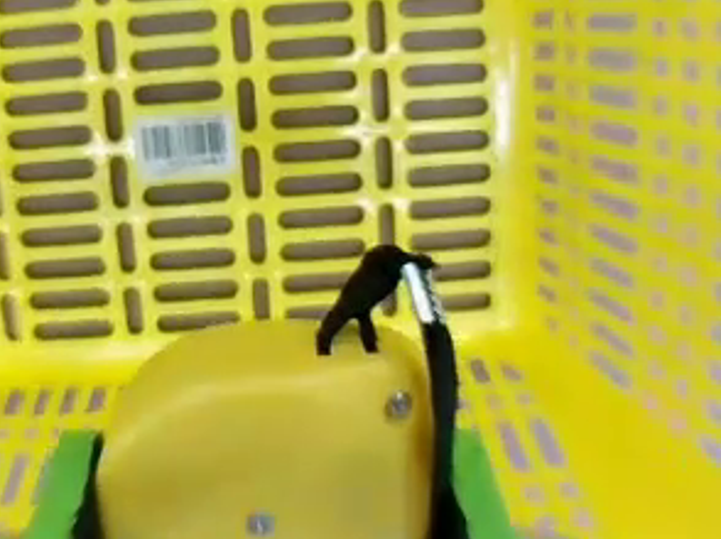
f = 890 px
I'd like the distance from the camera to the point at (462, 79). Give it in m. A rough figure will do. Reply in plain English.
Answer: The point at (462, 79) has a depth from the camera of 0.35 meters.
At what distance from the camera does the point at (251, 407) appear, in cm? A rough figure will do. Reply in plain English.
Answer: The point at (251, 407) appears at a camera distance of 12 centimeters.
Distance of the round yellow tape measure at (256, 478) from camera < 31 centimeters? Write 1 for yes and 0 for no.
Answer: 1
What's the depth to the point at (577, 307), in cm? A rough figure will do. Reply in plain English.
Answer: The point at (577, 307) lies at roughly 33 centimeters from the camera.
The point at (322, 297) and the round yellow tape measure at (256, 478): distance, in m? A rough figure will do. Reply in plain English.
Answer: The segment joining the point at (322, 297) and the round yellow tape measure at (256, 478) has a length of 0.24 meters.
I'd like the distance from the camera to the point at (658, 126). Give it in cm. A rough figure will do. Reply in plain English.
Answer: In this image, the depth of the point at (658, 126) is roughly 26 centimeters.
